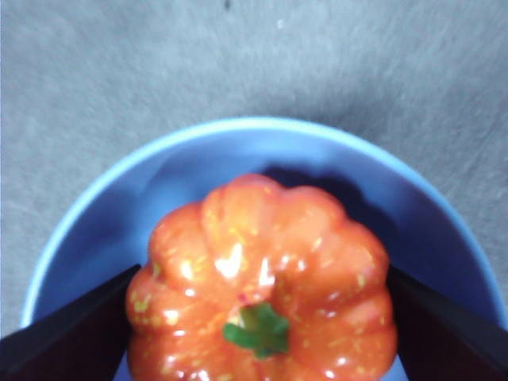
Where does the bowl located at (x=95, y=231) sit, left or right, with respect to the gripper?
left
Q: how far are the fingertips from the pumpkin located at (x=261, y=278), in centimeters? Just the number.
3
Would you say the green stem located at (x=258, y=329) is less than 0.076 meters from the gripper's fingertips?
Yes.
